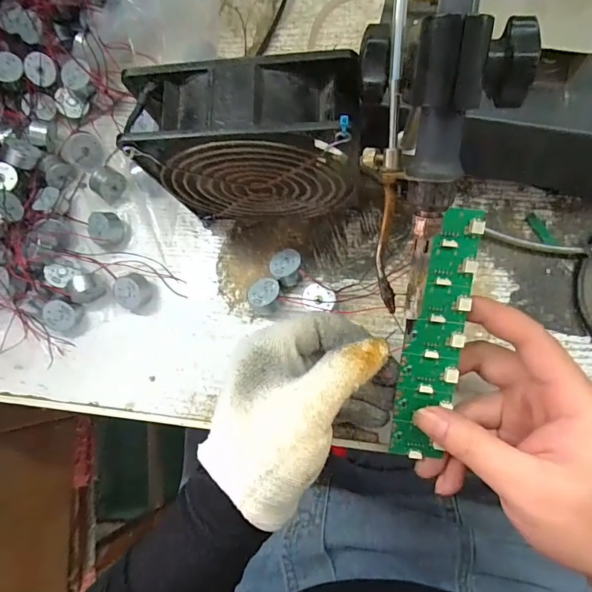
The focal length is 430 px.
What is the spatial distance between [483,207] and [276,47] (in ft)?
0.673

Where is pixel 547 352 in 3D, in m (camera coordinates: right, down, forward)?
(0.124, 0.028, 0.210)

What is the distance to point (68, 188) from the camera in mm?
336

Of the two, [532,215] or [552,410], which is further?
[532,215]

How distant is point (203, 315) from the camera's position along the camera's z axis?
31.3 cm

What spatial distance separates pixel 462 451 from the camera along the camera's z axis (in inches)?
8.47

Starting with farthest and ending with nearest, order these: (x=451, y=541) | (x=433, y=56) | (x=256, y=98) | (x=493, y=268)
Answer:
(x=451, y=541), (x=493, y=268), (x=256, y=98), (x=433, y=56)

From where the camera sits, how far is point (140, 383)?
0.310m

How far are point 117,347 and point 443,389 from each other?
23.1 centimetres

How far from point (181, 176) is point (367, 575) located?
14.22 inches

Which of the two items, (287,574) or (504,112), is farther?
(287,574)

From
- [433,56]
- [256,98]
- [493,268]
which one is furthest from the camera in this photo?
[493,268]

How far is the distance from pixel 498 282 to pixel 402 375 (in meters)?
0.109

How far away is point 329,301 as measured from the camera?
0.948ft

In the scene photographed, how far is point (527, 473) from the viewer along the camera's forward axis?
7.81 inches

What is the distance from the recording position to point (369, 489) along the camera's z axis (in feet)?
1.333

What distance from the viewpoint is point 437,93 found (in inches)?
6.47

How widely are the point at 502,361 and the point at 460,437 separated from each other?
2.01 inches

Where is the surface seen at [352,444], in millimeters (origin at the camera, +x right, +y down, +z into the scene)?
(38, 99, 284)

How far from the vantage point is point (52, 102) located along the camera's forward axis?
33.9 centimetres

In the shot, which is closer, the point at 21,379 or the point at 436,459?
the point at 436,459

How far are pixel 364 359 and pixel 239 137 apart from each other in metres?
0.123

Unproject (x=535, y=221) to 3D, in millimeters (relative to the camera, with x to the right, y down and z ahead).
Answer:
(164, -51, 291)
